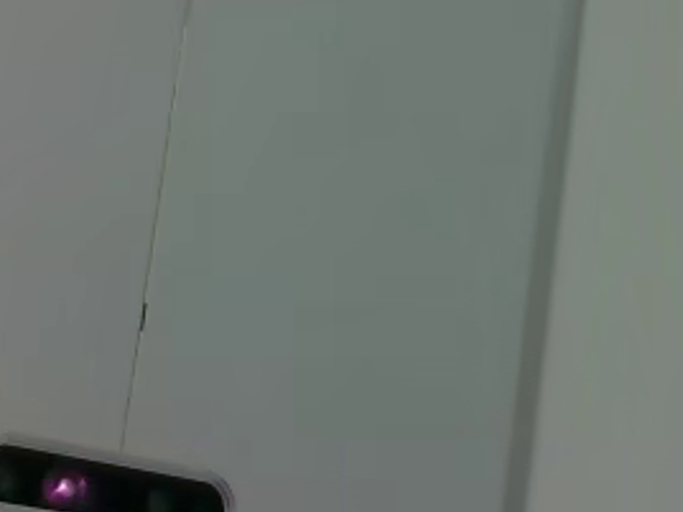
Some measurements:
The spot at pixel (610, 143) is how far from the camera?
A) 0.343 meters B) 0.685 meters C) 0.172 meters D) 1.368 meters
D) 1.368 meters
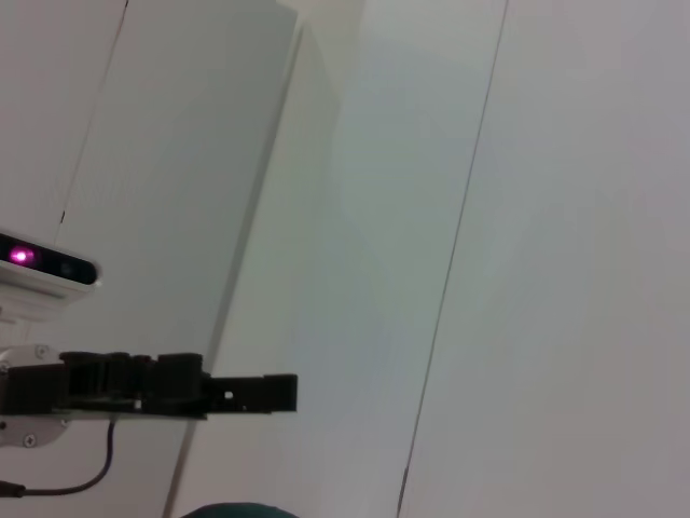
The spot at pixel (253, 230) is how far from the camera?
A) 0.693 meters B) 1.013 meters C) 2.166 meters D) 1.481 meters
D) 1.481 meters
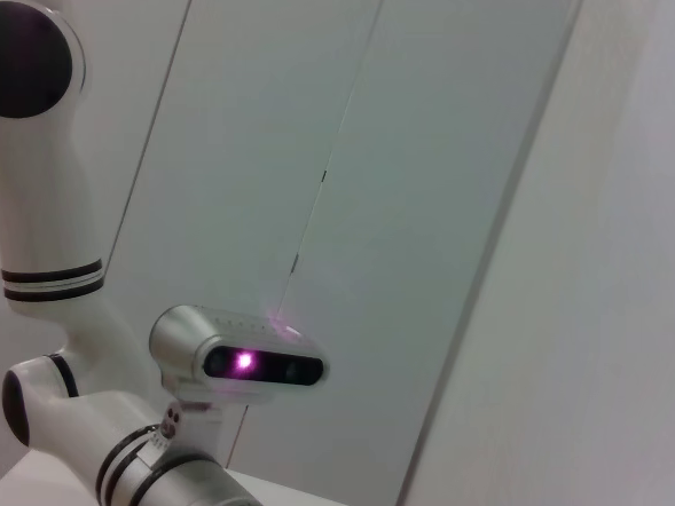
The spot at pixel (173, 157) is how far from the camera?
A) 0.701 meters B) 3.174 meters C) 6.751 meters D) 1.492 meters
D) 1.492 meters
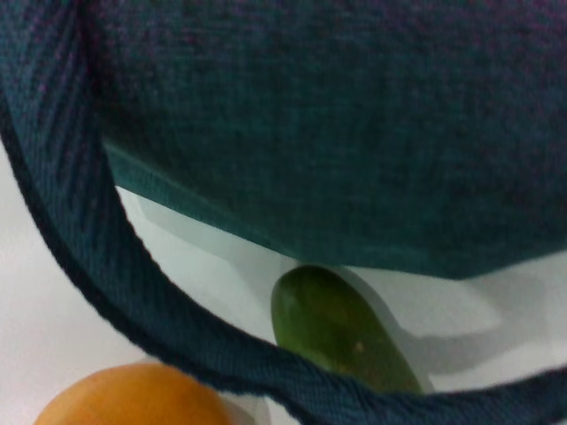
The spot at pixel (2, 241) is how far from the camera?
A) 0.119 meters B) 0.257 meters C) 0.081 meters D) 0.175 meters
B) 0.257 meters
